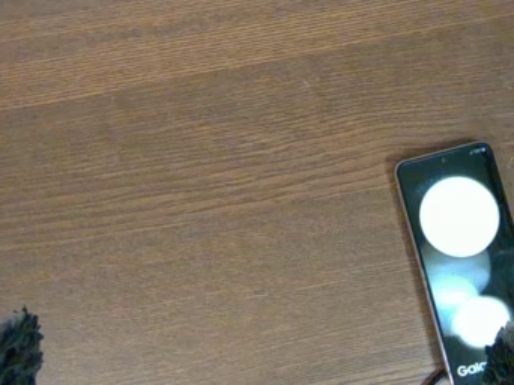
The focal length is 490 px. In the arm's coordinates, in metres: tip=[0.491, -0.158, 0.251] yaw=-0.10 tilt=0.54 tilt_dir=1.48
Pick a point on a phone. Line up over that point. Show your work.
Phone: at (448, 181)
Going straight down, the gripper lands at: (273, 253)
Error right in the picture ≈ 0.122 m
Error up in the picture ≈ 0.052 m
Picture right, in the arm's axes = (cos(yaw), sin(yaw)) = (cos(-0.10), sin(-0.10)) = (0.995, -0.100)
Picture up, in the arm's axes = (-sin(yaw), cos(yaw)) = (0.100, 0.995)
Move = error right × picture right + error up × picture up = 0.122 × (0.995, -0.100) + 0.052 × (0.100, 0.995) = (0.127, 0.040) m
Target = tip + move = (0.491, -0.158) + (0.127, 0.040) = (0.618, -0.118) m
Distance to move = √(0.127² + 0.040²) = 0.133 m
Lined up before moving (within 0.02 m)? 0.133 ≥ 0.02, so no
